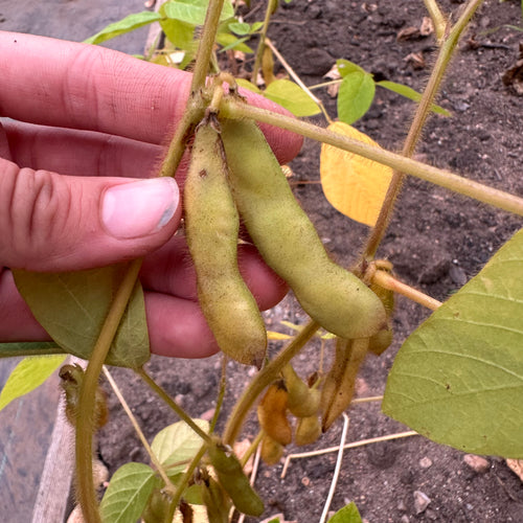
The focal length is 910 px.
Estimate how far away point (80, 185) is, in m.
0.205
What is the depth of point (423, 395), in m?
0.169
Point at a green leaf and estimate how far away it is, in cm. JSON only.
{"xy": [87, 312], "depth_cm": 20.2}
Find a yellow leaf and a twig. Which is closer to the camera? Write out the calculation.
Yellow leaf: at (354, 178), depth ~ 26.9 cm
Twig: at (345, 447), depth ~ 33.6 cm
Compare the depths: 26.9 < 33.6
Closer: yellow leaf
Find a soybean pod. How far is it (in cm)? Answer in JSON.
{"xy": [220, 251], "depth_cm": 19.2}
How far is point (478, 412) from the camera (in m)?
0.164
